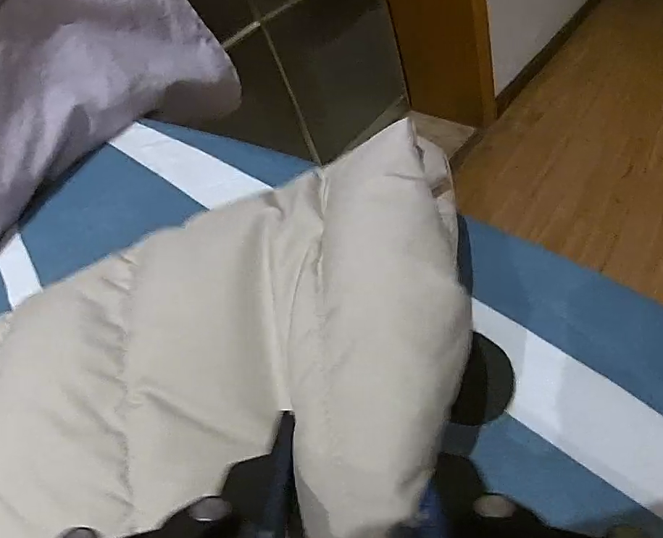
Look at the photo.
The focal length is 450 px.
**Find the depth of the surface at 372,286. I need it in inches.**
~4.6 inches

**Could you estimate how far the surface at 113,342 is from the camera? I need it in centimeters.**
~18.2 centimeters

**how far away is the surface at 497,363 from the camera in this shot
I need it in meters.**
~0.144 meters

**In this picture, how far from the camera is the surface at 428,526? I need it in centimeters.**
~7.9 centimeters

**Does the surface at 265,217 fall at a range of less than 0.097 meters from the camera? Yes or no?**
no

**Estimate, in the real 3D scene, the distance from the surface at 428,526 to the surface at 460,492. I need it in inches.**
~0.4 inches

